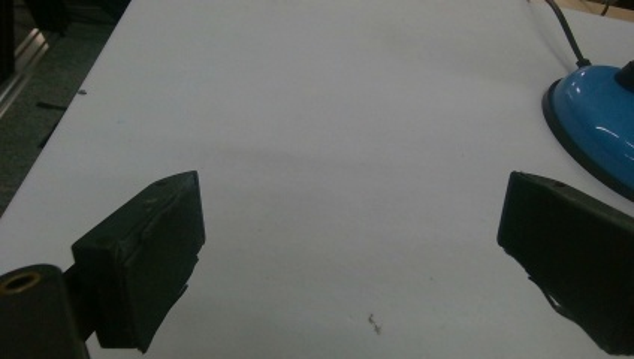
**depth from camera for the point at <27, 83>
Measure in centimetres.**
That's 104.5 centimetres.

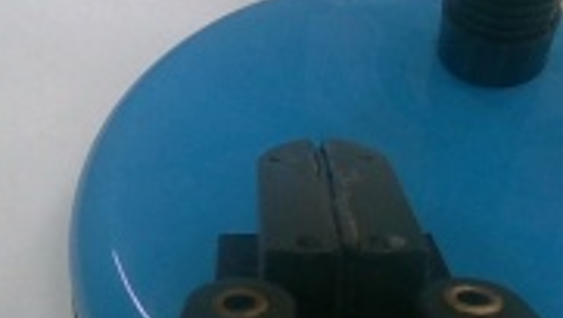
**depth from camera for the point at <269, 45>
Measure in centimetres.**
That's 15.9 centimetres.

